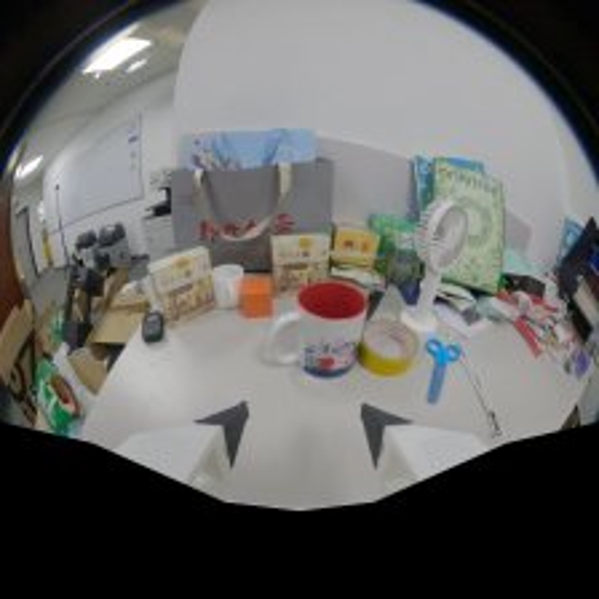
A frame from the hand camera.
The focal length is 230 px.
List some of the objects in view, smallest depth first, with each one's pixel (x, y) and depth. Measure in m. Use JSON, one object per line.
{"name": "white handheld fan", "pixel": [442, 231], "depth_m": 0.268}
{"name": "blue scissors", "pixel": [445, 354], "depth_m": 0.292}
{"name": "white mug", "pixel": [332, 314], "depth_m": 0.311}
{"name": "yellow tape roll", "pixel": [389, 348], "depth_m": 0.314}
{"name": "black car key", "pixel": [153, 322], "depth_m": 0.331}
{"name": "beige box", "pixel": [183, 287], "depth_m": 0.333}
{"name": "orange cube", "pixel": [255, 292], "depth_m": 0.359}
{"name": "white mug", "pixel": [228, 279], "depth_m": 0.369}
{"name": "gray paper bag", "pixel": [233, 215], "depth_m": 0.380}
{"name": "beige box", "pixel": [298, 260], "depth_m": 0.388}
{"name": "green book", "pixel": [480, 266], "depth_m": 0.401}
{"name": "yellow box", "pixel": [351, 239], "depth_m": 0.457}

